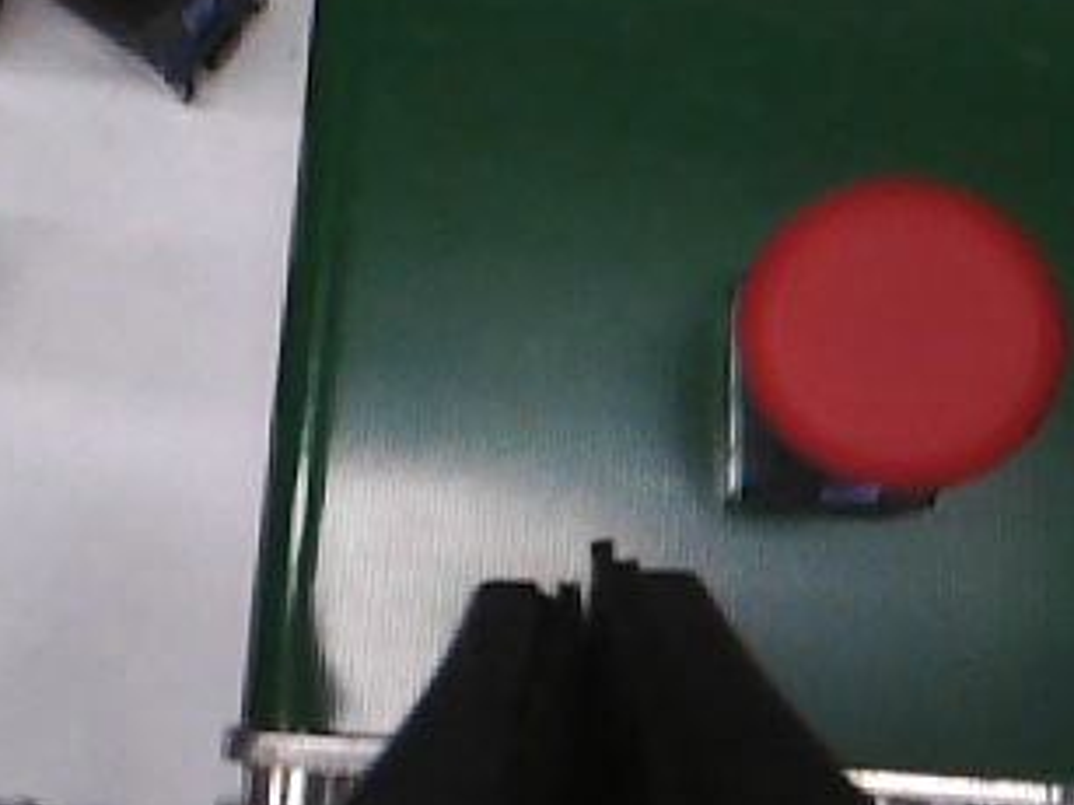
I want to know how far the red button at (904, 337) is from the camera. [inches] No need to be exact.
8

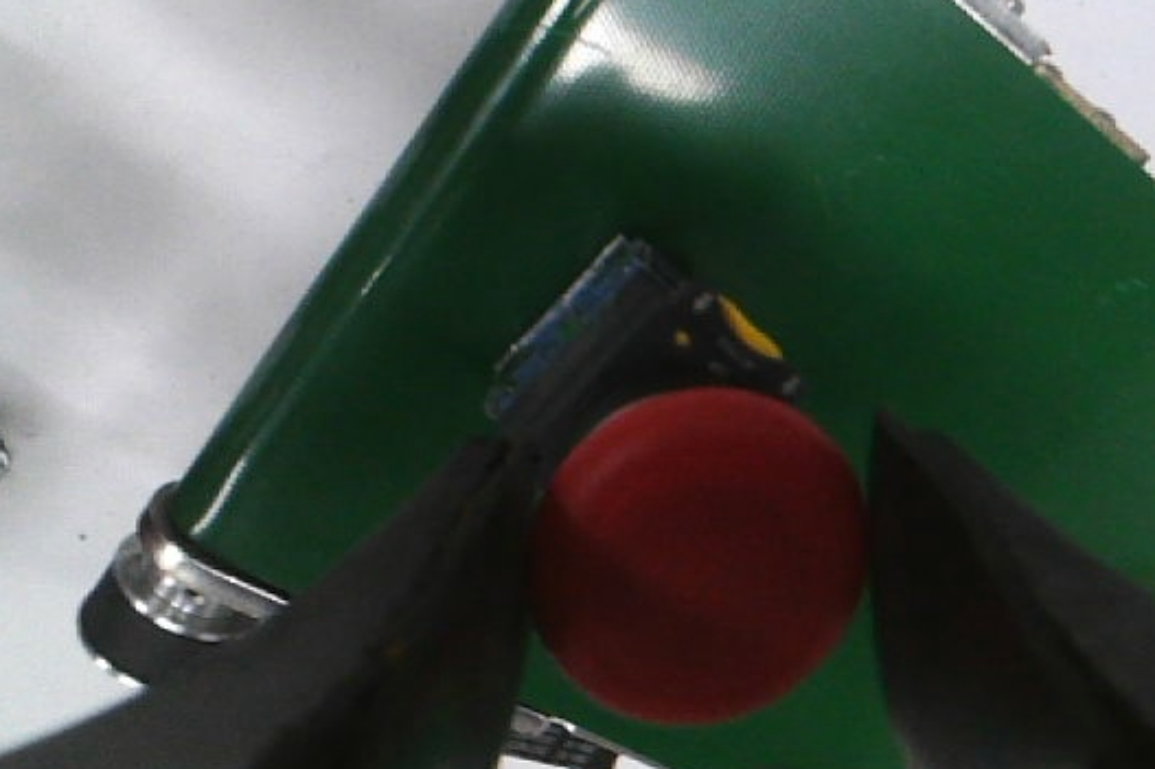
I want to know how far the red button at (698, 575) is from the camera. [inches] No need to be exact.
5

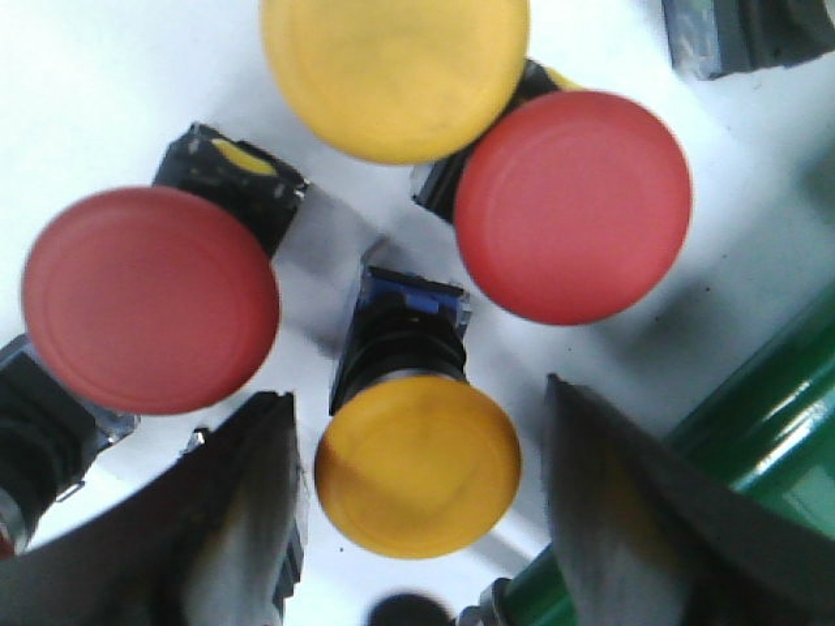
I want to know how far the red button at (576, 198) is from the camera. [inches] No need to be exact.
4

